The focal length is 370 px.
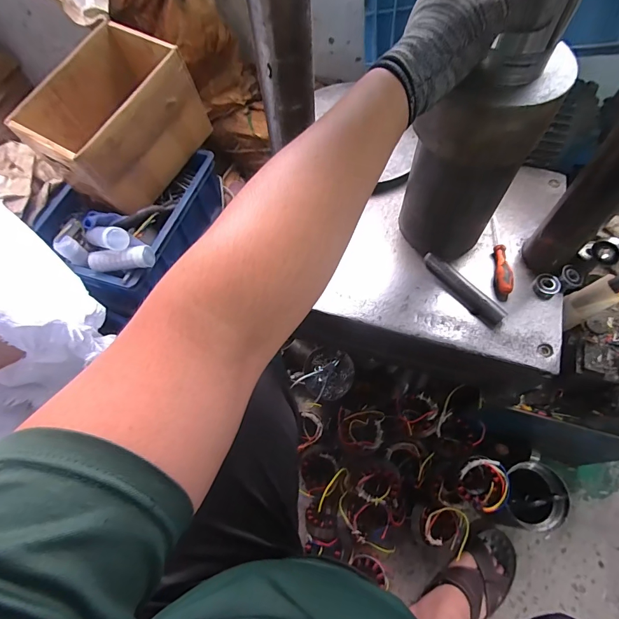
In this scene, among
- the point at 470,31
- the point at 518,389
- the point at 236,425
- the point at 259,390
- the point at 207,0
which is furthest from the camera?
the point at 207,0

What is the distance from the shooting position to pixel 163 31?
89.2 cm

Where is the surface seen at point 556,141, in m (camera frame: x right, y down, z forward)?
(0.504, -0.339, 0.739)

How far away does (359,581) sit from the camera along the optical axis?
38.1 cm

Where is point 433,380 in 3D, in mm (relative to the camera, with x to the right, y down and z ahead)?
(291, 168, 835)

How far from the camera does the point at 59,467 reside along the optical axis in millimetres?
167

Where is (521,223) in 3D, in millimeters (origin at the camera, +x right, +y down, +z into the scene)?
(348, -139, 591)

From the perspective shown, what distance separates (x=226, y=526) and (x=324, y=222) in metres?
0.361

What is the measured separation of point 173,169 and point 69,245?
301 millimetres

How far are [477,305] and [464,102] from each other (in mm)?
266

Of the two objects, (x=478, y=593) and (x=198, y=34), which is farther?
(x=198, y=34)

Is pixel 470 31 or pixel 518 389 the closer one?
pixel 470 31

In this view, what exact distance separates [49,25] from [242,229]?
164.4 cm

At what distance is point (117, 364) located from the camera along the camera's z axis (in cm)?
19.9

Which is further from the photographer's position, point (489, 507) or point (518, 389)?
point (489, 507)

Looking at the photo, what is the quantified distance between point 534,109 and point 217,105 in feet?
2.850

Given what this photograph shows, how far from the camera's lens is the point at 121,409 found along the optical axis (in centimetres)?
18.6

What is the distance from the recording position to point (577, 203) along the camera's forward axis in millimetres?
443

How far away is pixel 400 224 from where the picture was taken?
59.4 centimetres

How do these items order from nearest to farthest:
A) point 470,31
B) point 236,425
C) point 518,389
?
point 236,425, point 470,31, point 518,389

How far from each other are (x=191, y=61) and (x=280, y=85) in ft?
2.147

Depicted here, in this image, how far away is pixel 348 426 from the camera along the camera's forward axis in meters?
0.725

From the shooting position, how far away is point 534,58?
1.114ft
